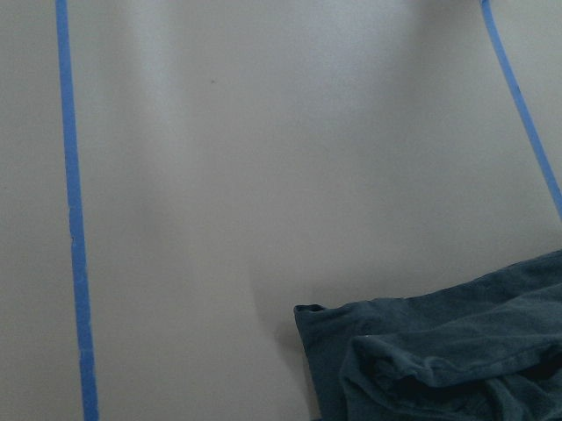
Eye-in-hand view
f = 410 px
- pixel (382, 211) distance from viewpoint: 13.4 inches
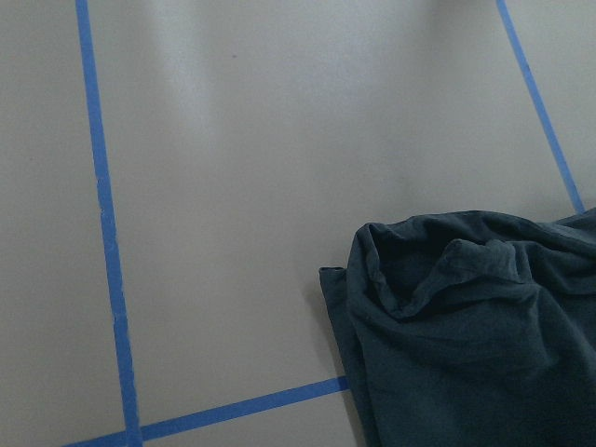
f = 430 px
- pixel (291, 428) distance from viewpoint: 12.3 inches
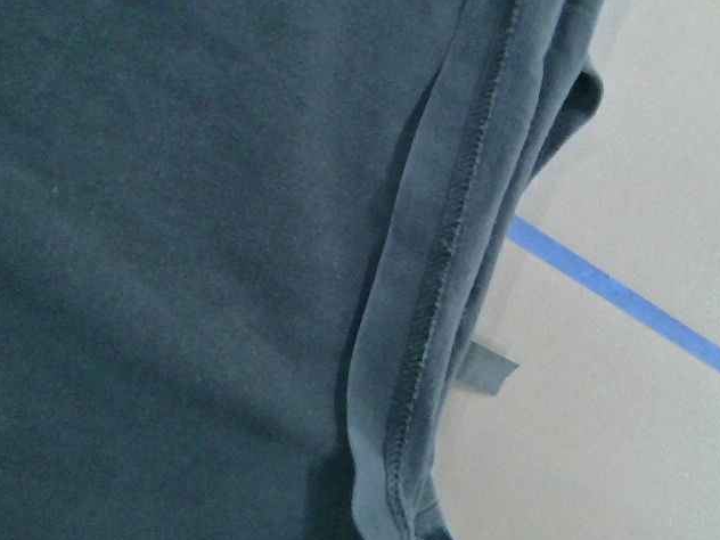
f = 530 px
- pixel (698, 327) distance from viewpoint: 9.4 inches
